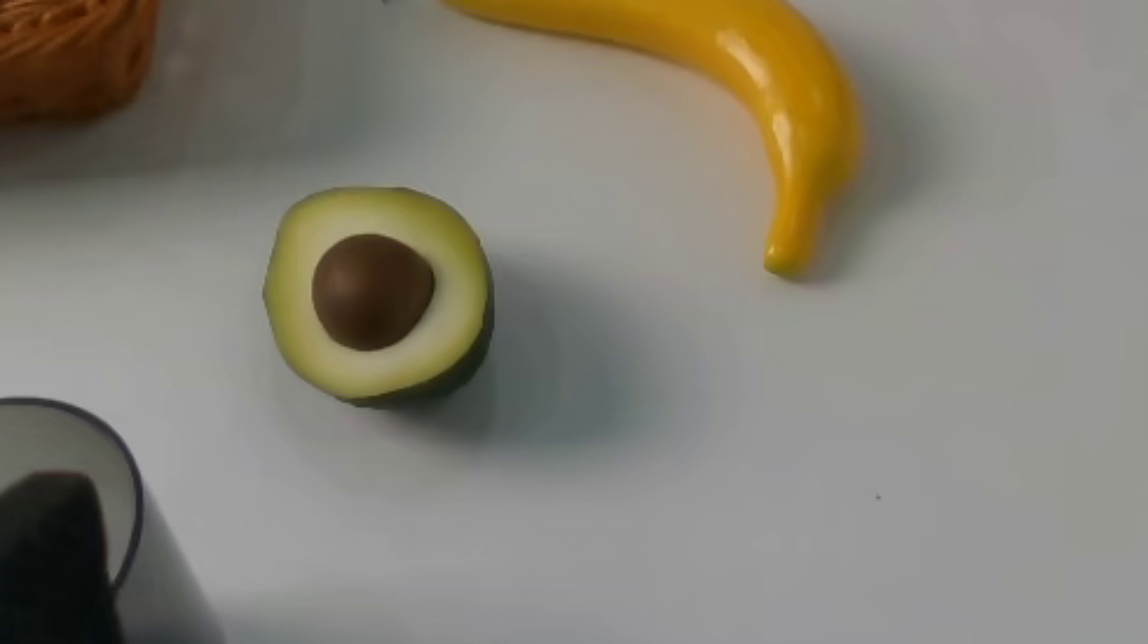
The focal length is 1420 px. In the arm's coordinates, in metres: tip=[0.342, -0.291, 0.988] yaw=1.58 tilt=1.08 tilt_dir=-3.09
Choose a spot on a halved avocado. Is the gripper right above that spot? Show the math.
Halved avocado: at (378, 291)
Spot straight below the gripper: below the picture
Offset right in the picture ~ -0.073 m
Offset up in the picture ~ 0.166 m
Picture right, in the arm's axes = (cos(yaw), sin(yaw)) = (cos(1.58), sin(1.58)) = (-0.009, 1.000)
Picture up, in the arm's axes = (-sin(yaw), cos(yaw)) = (-1.000, -0.009)
Move = offset right * picture right + offset up * picture up = -0.073 * (-0.009, 1.000) + 0.166 * (-1.000, -0.009) = (-0.165, -0.074) m
Goal = tip + move = (0.342, -0.291) + (-0.165, -0.074) = (0.177, -0.365) m
Distance to move = sqrt((-0.165)**2 + (-0.074)**2) = 0.181 m
Lined up (within 0.02 m)? 0.181 >= 0.02, so no
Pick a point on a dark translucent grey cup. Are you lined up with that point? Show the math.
Dark translucent grey cup: at (5, 441)
Spot straight below the gripper: below the picture
Offset right in the picture ~ -0.141 m
Offset up in the picture ~ 0.097 m
Picture right, in the arm's axes = (cos(yaw), sin(yaw)) = (cos(1.58), sin(1.58)) = (-0.009, 1.000)
Picture up, in the arm's axes = (-sin(yaw), cos(yaw)) = (-1.000, -0.009)
Move = offset right * picture right + offset up * picture up = -0.141 * (-0.009, 1.000) + 0.097 * (-1.000, -0.009) = (-0.096, -0.142) m
Goal = tip + move = (0.342, -0.291) + (-0.096, -0.142) = (0.246, -0.433) m
Distance to move = sqrt((-0.096)**2 + (-0.142)**2) = 0.171 m
Lined up (within 0.02 m)? 0.171 >= 0.02, so no
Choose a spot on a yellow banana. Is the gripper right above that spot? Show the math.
Yellow banana: at (673, 36)
Spot straight below the gripper: below the picture
Offset right in the picture ~ 0.013 m
Offset up in the picture ~ 0.294 m
Picture right, in the arm's axes = (cos(yaw), sin(yaw)) = (cos(1.58), sin(1.58)) = (-0.009, 1.000)
Picture up, in the arm's axes = (-sin(yaw), cos(yaw)) = (-1.000, -0.009)
Move = offset right * picture right + offset up * picture up = 0.013 * (-0.009, 1.000) + 0.294 * (-1.000, -0.009) = (-0.294, 0.010) m
Goal = tip + move = (0.342, -0.291) + (-0.294, 0.010) = (0.048, -0.281) m
Distance to move = sqrt((-0.294)**2 + 0.010**2) = 0.294 m
Lined up (within 0.02 m)? 0.294 >= 0.02, so no
